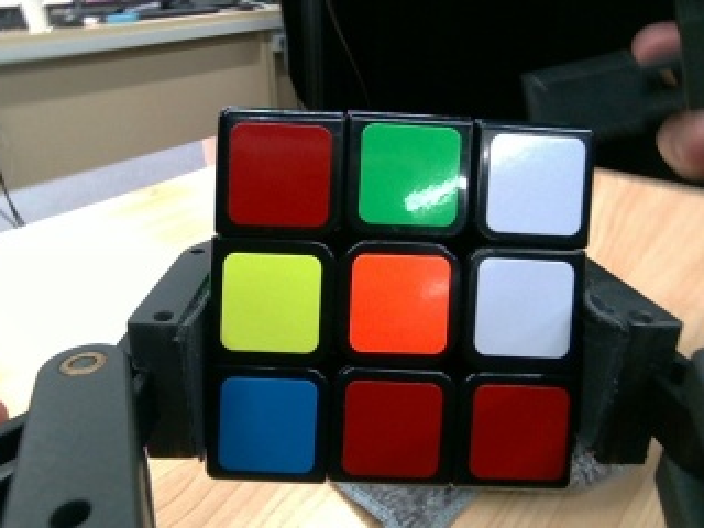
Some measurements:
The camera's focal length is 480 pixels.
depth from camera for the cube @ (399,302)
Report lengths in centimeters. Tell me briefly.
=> 8.0 cm.
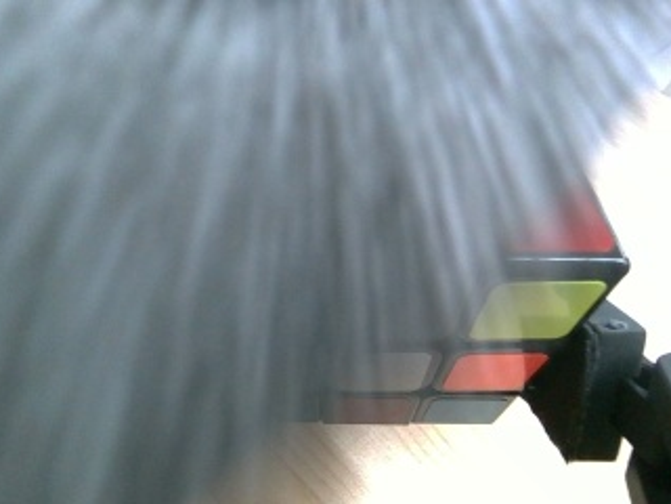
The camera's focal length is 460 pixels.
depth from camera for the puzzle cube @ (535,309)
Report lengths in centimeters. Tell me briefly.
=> 7.0 cm.
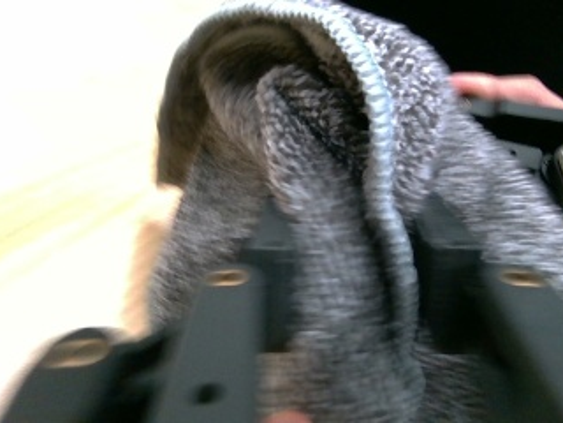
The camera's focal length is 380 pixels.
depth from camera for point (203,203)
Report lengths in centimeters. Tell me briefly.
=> 12.5 cm.
